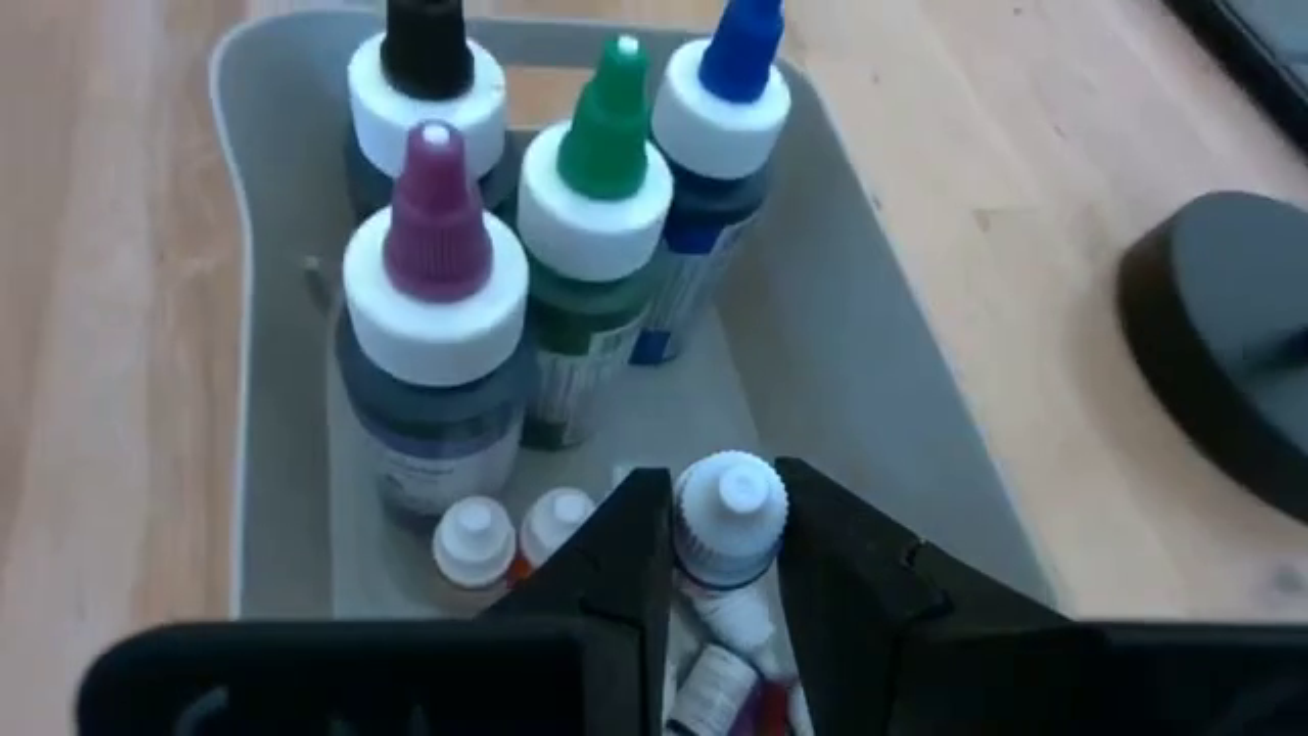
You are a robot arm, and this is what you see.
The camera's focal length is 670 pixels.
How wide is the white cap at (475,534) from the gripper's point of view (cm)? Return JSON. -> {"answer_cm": 1.7}
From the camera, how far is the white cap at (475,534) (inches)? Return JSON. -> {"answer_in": 5.2}
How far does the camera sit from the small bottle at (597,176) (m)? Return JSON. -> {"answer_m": 0.110}
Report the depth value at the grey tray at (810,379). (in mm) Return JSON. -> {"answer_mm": 183}
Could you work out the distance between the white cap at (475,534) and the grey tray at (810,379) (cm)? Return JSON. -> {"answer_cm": 9.8}
